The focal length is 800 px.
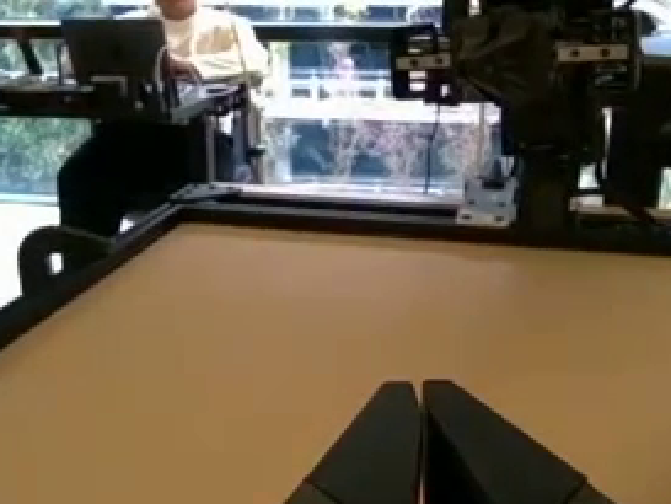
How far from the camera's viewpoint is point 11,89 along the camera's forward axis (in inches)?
81.44

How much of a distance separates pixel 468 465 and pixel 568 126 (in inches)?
25.59

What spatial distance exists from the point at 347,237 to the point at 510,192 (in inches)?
6.92

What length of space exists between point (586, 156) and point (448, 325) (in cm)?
23.4

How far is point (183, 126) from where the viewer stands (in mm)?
2204

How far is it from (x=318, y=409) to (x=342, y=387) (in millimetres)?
31

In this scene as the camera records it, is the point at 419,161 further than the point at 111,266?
Yes

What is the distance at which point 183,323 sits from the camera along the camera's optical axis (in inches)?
23.21

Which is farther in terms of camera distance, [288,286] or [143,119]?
[143,119]

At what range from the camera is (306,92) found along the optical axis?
2.960 meters

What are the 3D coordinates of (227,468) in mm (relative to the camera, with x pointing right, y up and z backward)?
(-58, -115, -421)

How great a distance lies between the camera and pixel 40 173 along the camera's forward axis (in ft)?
10.702

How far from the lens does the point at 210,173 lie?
227.3 cm

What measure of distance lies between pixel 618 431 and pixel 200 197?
1.707 ft

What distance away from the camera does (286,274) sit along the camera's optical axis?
2.238 feet

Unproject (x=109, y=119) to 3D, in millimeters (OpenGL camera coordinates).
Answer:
(-576, 337, -2036)

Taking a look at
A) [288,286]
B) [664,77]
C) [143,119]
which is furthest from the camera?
[143,119]

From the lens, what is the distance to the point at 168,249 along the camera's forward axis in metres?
0.742

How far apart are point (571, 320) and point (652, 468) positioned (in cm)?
18.4

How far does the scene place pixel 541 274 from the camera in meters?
0.680

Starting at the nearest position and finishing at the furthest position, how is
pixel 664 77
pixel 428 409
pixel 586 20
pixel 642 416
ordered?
pixel 428 409 < pixel 642 416 < pixel 586 20 < pixel 664 77

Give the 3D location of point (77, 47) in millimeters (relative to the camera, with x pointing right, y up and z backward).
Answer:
(-717, 566, -2224)
